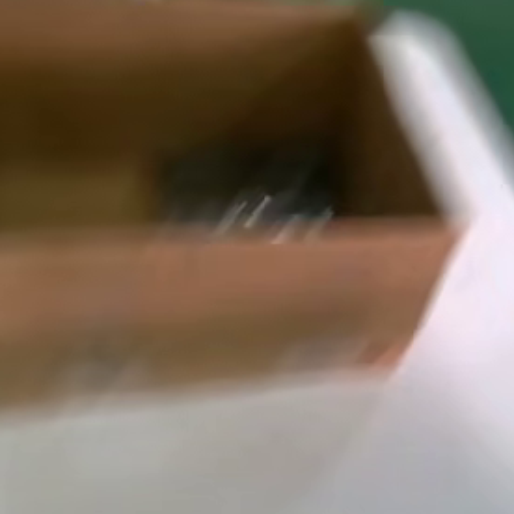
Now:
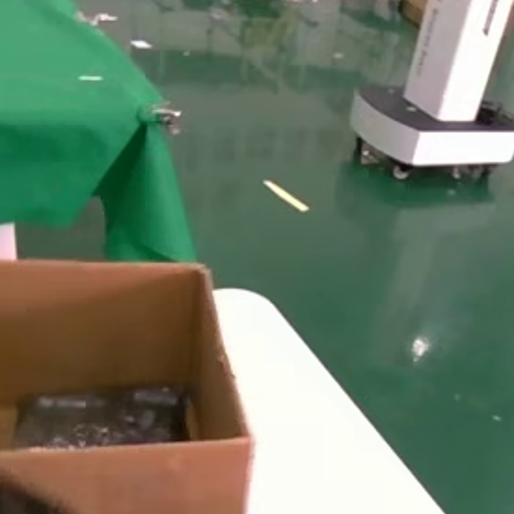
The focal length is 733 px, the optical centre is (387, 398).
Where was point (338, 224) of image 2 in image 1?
out of view
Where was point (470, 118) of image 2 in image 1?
out of view
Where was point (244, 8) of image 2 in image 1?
out of view
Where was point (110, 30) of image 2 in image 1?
out of view
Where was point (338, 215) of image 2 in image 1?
out of view
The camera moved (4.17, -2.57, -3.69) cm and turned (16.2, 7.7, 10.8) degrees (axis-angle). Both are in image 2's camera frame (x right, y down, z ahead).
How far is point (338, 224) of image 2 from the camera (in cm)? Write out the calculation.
Same point in image 1: out of view, so can't triangulate
Depth ≈ 273.6 cm
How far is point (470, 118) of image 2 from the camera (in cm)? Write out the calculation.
Same point in image 1: out of view, so can't triangulate
Depth ≈ 308.7 cm
